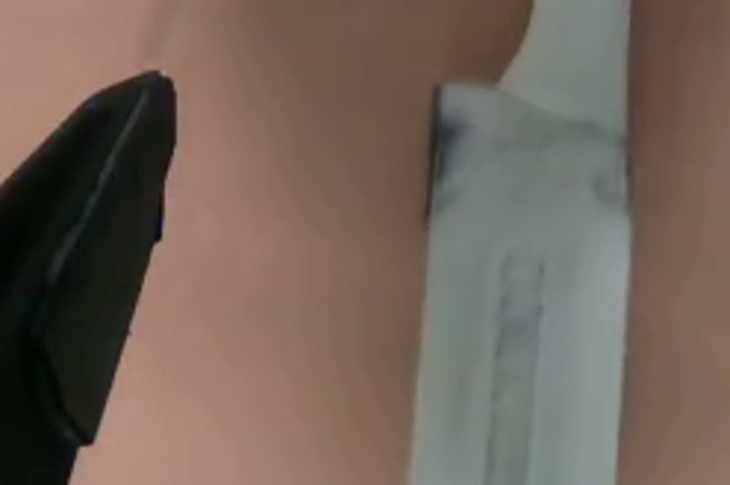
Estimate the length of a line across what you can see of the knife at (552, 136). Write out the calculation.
Real size ≈ 4.4 cm
Endpoints: (434, 129), (625, 141)
Size in the image = √((625 - 434)² + (141 - 129)²) = 191 px
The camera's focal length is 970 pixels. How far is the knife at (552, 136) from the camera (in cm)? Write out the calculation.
Distance = focal length × real size / size in the image = 970 × 4.4 / 191 = 22.3 cm
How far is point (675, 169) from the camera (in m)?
0.23
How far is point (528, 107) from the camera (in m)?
0.22
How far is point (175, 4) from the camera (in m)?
0.25
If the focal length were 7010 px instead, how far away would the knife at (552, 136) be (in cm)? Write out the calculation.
Distance = focal length × real size / size in the image = 7010 × 4.4 / 191 = 161.5 cm
